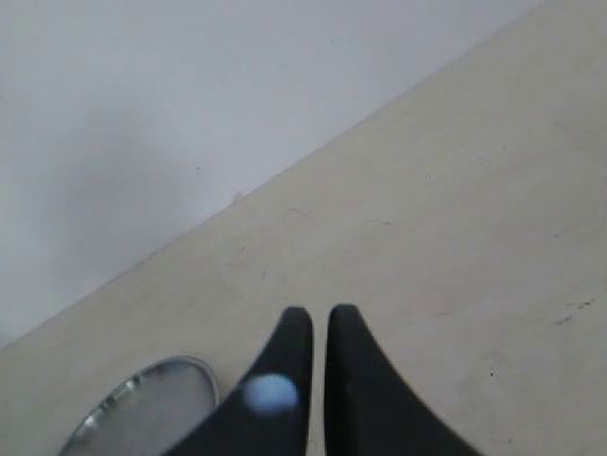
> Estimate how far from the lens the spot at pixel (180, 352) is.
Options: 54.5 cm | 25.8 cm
54.5 cm
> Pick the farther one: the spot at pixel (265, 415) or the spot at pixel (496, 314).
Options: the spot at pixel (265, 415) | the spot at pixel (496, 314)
the spot at pixel (496, 314)
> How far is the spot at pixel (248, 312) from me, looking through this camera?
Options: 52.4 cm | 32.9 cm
52.4 cm
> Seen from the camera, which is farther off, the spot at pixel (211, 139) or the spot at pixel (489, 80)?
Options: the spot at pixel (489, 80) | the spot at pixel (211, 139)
the spot at pixel (211, 139)
